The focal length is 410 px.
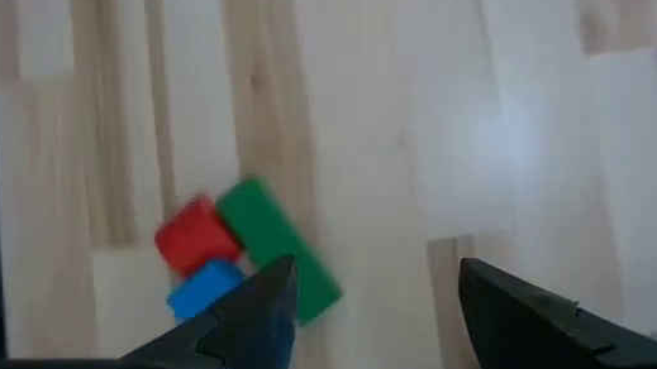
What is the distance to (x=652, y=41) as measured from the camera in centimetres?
19.4

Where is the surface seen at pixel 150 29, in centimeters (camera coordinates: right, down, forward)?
(-9.7, -8.5, 23.0)

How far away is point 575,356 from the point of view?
0.058m

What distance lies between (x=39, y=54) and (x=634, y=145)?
317 millimetres

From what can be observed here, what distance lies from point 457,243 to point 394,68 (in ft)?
0.305

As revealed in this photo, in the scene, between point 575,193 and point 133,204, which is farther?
point 133,204

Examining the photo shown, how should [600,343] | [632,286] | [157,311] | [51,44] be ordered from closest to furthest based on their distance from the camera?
1. [600,343]
2. [632,286]
3. [157,311]
4. [51,44]

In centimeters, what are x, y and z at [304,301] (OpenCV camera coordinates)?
(-1.1, 5.6, 19.3)

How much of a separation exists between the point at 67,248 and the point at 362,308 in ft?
0.534

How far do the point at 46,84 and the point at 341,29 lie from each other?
6.60 inches

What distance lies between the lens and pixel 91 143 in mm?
229

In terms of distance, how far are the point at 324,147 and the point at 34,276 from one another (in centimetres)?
17.4

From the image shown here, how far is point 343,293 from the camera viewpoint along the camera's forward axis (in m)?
0.202

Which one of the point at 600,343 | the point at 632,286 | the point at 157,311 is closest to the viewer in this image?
the point at 600,343

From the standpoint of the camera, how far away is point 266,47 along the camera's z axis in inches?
8.67

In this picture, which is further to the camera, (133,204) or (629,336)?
(133,204)

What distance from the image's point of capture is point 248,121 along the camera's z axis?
0.218 m

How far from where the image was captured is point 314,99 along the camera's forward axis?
21.4 cm

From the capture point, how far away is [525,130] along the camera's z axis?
0.649 feet

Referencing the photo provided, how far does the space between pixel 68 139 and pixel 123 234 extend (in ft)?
0.204

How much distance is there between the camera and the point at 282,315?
8.7 centimetres

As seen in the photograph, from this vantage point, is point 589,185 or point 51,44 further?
point 51,44

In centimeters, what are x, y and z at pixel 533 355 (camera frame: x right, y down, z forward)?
(3.6, 3.0, 6.9)
